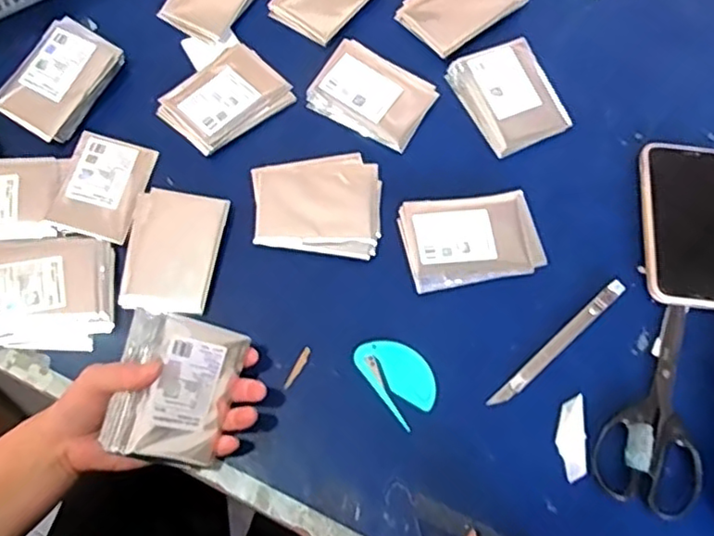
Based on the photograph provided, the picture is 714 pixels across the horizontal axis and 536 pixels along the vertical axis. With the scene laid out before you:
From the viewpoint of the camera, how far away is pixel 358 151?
59.1 cm

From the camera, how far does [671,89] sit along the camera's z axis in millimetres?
638

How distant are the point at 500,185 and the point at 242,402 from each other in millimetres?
301

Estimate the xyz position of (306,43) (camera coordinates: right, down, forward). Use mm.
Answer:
(-51, -224, 638)

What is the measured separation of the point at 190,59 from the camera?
620 mm

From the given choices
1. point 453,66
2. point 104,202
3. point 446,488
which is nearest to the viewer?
point 446,488

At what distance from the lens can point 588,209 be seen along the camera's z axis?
0.584 metres

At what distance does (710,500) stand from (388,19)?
0.505m

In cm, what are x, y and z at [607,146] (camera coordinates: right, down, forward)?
(23.0, -11.2, 60.5)

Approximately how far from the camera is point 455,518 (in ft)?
1.604

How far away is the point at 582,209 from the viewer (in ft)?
1.914

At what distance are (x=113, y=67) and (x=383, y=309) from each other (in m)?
0.344

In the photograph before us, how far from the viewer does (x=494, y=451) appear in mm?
507

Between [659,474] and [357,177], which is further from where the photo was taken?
[357,177]

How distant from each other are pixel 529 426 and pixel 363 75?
0.343m

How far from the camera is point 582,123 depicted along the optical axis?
2.002 feet

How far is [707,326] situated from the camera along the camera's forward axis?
1.819 feet

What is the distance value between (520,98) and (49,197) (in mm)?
439

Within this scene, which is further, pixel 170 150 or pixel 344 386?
pixel 170 150

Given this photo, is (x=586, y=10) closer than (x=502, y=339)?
No

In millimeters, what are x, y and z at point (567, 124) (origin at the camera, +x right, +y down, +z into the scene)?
(194, -133, 608)

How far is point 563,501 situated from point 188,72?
50.2 centimetres

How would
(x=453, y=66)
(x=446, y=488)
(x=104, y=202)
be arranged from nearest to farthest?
1. (x=446, y=488)
2. (x=104, y=202)
3. (x=453, y=66)
